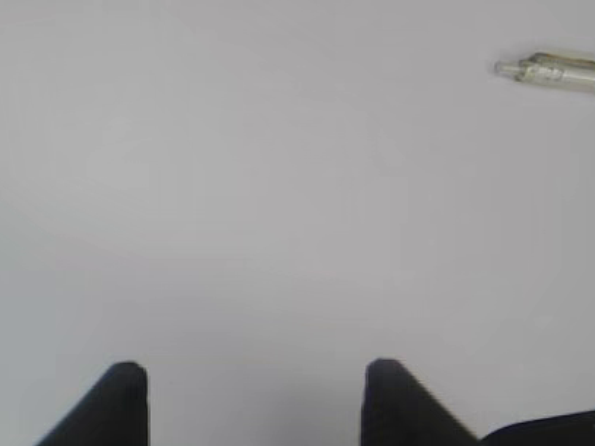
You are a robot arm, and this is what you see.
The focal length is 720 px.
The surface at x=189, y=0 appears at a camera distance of 35.0 cm.
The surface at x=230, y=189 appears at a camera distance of 35.0 cm.
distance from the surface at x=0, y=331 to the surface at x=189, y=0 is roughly 18.3 cm
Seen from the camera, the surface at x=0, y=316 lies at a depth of 33.4 cm.
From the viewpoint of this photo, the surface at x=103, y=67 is 34.3 cm away.
